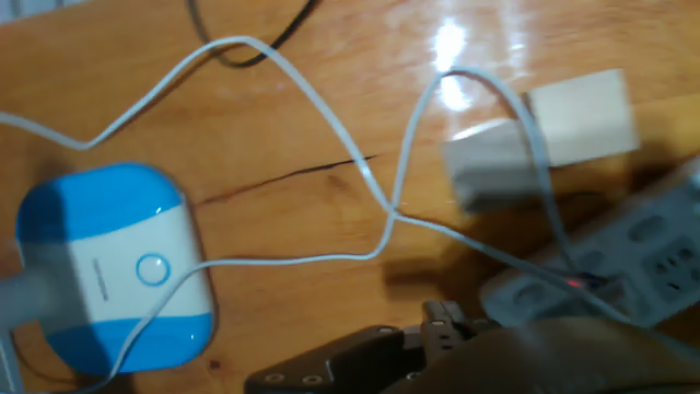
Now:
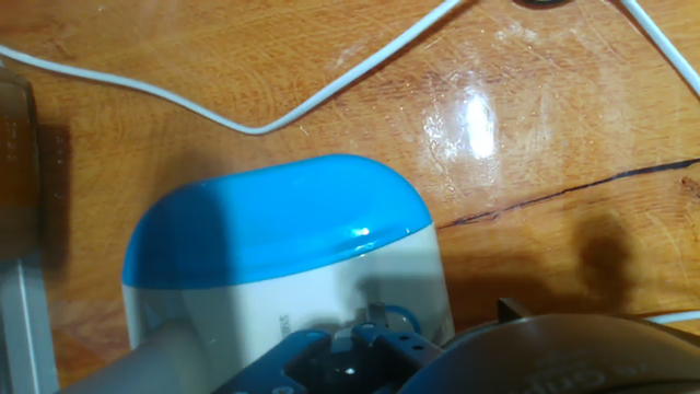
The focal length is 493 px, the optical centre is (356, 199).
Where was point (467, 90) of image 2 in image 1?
[205, 119]
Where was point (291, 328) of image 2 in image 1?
[99, 266]
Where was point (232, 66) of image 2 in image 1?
[68, 103]
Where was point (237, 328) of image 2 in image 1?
[72, 266]
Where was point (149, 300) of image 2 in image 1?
[27, 249]
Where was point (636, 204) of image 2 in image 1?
[305, 190]
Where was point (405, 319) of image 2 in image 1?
[160, 261]
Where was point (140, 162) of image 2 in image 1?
[24, 164]
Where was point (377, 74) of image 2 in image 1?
[152, 110]
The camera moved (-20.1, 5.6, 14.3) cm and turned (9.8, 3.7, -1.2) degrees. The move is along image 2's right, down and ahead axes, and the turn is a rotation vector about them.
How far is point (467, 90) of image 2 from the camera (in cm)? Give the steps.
Same point in image 1: (205, 119)
Lens distortion: small
With the camera's turn undone = (205, 119) rotated by (-9.8, -3.7, 1.2) degrees = (173, 200)
Shift in x = 173 − 467 = -294 px
Pixels from centre = 173 − 356 = -183 px
Depth = (focal length × move right − pixels from centre × move ahead) ÷ shift = (493 × (-20.1) − (-183) × 14.3) ÷ (-294) = (-9909.3 − (-2616.9)) ÷ (-294) = -7292.4 ÷ (-294) = 24.8 cm
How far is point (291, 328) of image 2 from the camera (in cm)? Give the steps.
Same point in image 1: (99, 266)
Lens distortion: small
With the camera's turn undone = (99, 266) rotated by (-9.8, -3.7, 1.2) degrees = (43, 353)
Shift in x = 43 − 291 = -248 px
Pixels from centre = 43 − 356 = -313 px
Depth = (focal length × move right − pixels from centre × move ahead) ÷ shift = (493 × (-20.1) − (-313) × 14.3) ÷ (-248) = (-9909.3 − (-4475.9)) ÷ (-248) = -5433.4 ÷ (-248) = 21.9 cm
